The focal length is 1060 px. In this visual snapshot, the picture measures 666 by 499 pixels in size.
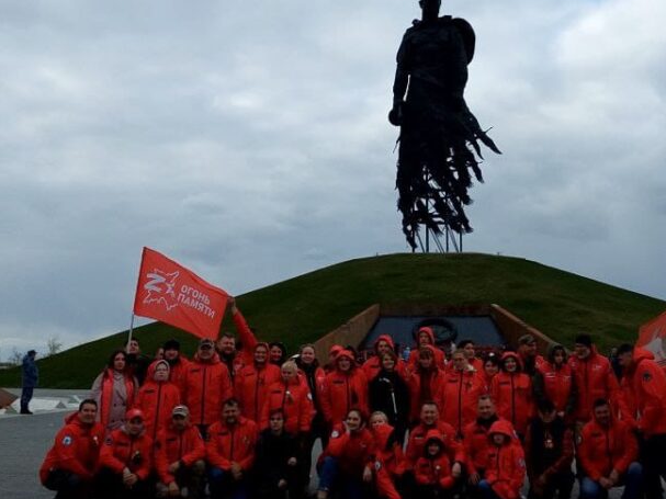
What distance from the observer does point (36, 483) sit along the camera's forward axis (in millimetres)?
12711

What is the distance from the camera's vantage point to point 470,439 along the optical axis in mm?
10690

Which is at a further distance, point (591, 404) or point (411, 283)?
point (411, 283)

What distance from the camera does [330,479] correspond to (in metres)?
10.9

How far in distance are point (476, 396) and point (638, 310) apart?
2957 centimetres

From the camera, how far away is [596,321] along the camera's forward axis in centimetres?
3457

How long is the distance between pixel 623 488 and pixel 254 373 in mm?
4344

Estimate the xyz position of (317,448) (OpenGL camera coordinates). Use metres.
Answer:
(-0.23, -3.19, -17.35)

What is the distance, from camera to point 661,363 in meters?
10.7

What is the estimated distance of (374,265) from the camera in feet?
140

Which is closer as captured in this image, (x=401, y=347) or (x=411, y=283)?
(x=401, y=347)

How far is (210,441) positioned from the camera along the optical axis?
1094 centimetres

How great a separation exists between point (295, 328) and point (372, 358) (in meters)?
23.4

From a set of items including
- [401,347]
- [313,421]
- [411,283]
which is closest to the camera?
[313,421]

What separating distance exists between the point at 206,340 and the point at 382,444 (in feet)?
7.25

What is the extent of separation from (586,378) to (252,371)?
11.6 feet

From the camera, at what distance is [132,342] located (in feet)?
38.8

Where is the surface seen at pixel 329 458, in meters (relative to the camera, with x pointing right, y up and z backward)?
(-0.02, -2.11, -10.89)

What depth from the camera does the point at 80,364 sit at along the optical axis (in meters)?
39.8

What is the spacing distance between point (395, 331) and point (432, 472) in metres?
21.3

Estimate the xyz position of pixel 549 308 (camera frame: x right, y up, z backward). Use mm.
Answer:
(7338, -2018, -35584)

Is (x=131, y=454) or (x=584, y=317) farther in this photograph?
(x=584, y=317)

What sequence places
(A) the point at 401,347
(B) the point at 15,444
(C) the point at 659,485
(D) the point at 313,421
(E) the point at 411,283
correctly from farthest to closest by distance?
(E) the point at 411,283 → (A) the point at 401,347 → (B) the point at 15,444 → (D) the point at 313,421 → (C) the point at 659,485
